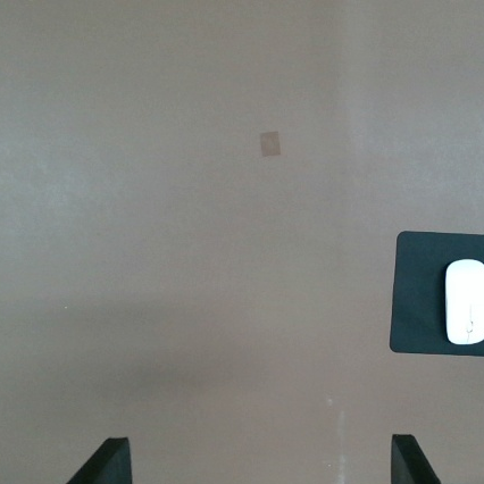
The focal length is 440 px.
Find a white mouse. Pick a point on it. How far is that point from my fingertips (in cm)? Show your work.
Where the fingertips would meet: at (263, 444), depth ≈ 16.4 cm
White mouse: at (467, 284), depth ≈ 55.9 cm
Ahead = object depth - fingertip depth = 55.9 - 16.4 = 39.5 cm
Right of the fingertips ≈ 23.5 cm
Down from the fingertips ≈ -5.3 cm
Distance = √(ahead² + right² + down²) = √(39.5² + 23.5² + (-5.3)²) = 46.3 cm
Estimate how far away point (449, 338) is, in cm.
56.8
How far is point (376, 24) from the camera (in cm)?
53.9
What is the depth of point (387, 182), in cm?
56.4
